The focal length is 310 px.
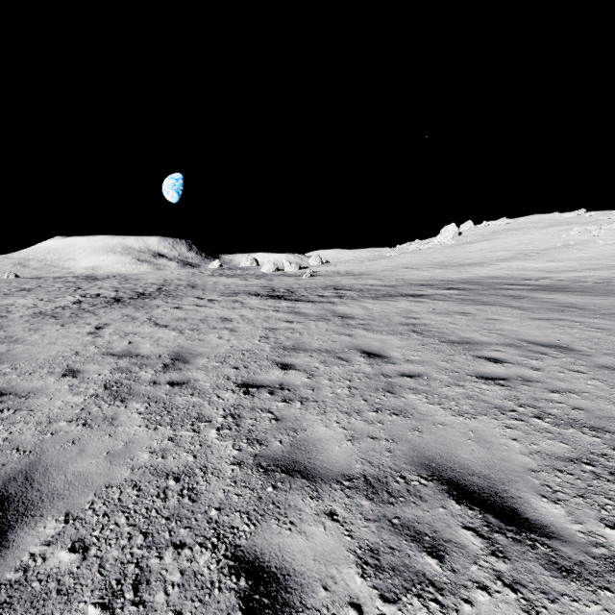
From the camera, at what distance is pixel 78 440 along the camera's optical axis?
368 cm

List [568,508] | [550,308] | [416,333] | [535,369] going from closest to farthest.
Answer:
[568,508] < [535,369] < [416,333] < [550,308]

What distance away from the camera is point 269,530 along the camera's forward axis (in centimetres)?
242

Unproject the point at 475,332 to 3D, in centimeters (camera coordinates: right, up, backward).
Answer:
(446, -68, -818)

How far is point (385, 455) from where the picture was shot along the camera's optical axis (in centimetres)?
331

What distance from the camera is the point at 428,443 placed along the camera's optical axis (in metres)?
3.51

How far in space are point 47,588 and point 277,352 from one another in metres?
5.11

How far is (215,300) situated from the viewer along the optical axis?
637 inches

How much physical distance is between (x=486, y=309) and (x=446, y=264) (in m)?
24.8

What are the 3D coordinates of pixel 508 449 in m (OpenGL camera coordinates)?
(2.21, -1.56, -3.38)

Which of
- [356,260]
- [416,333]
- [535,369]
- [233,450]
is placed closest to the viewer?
[233,450]

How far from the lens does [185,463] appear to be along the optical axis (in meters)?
3.23

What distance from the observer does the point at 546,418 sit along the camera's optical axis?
3.98 m

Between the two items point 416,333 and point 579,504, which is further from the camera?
point 416,333

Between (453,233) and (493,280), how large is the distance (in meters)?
33.2

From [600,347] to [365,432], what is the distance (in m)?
6.49

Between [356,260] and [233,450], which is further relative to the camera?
[356,260]

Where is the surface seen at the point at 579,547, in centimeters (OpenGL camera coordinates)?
(199, -175, -225)

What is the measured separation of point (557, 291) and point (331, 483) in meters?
16.6

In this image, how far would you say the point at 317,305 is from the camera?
13438mm

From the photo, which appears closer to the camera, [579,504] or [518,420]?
[579,504]

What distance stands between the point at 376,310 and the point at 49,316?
13.0 m

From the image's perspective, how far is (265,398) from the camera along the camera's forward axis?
15.4ft
